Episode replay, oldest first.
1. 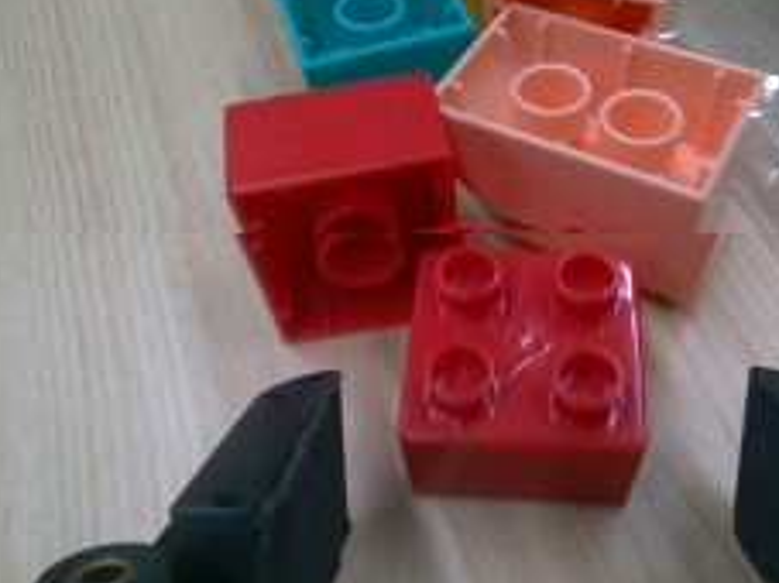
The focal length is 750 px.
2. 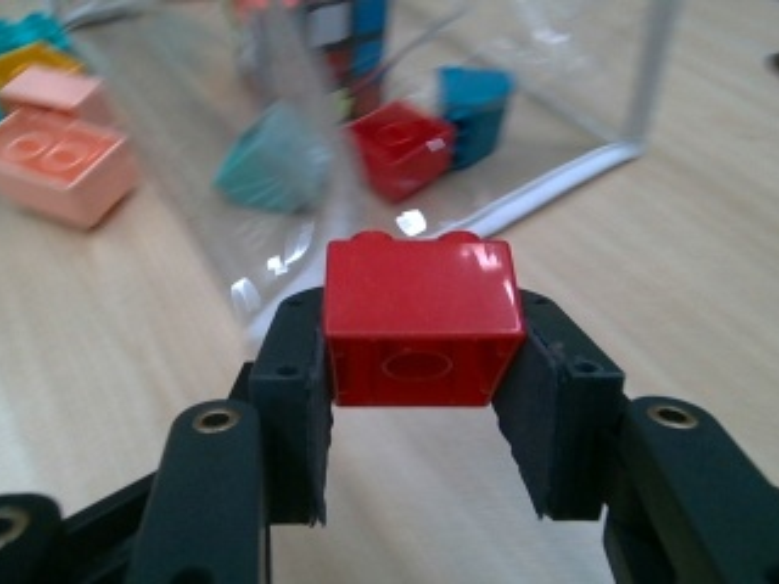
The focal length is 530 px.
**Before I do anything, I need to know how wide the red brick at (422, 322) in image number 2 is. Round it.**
around 0.03 m

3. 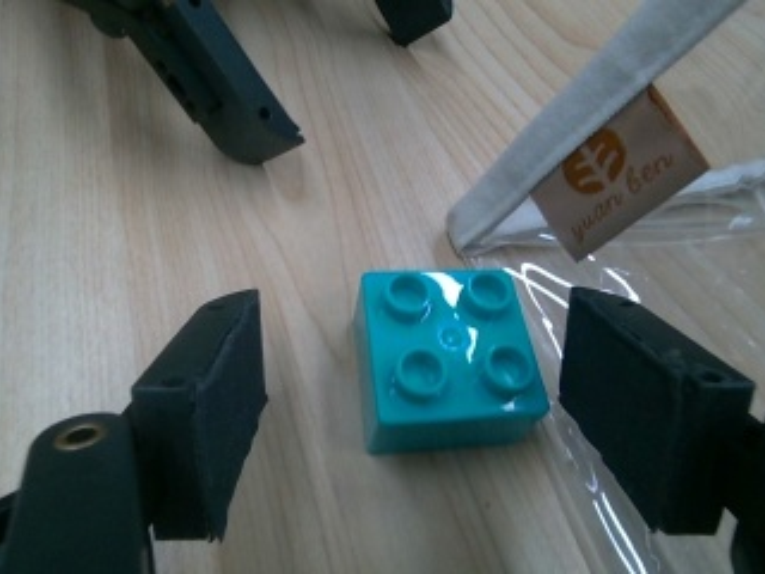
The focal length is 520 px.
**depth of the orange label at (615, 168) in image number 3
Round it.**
around 0.10 m

